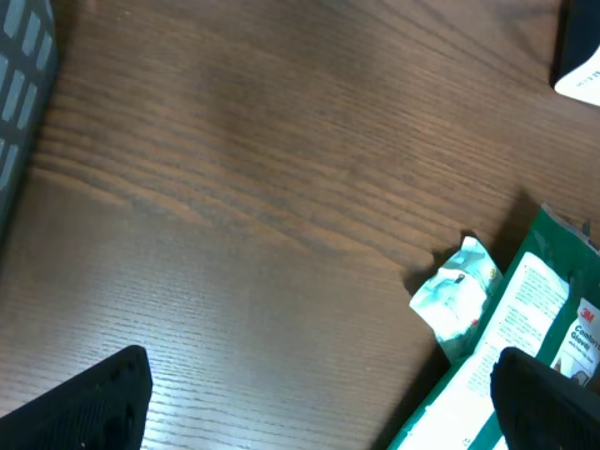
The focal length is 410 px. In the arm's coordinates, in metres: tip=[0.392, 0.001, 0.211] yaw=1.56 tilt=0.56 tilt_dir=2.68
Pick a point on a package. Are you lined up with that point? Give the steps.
Package: pixel (449, 299)
Where the gripper would land: (237, 279)
Offset right in the image ≈ 0.163 m
Offset up in the image ≈ -0.015 m
Image right, in the arm's axes = (cos(yaw), sin(yaw)) = (cos(1.56), sin(1.56)) = (0.011, 1.000)
Image up, in the arm's axes = (-sin(yaw), cos(yaw)) = (-1.000, 0.011)
Move = offset right × image right + offset up × image up = 0.163 × (0.011, 1.000) + (-0.015) × (-1.000, 0.011) = (0.017, 0.163) m
New position = tip + move = (0.392, 0.001) + (0.017, 0.163) = (0.409, 0.164) m
Length of the move = √(0.017² + 0.163²) = 0.164 m
Lined up (within 0.02 m)? 0.164 ≥ 0.02, so no
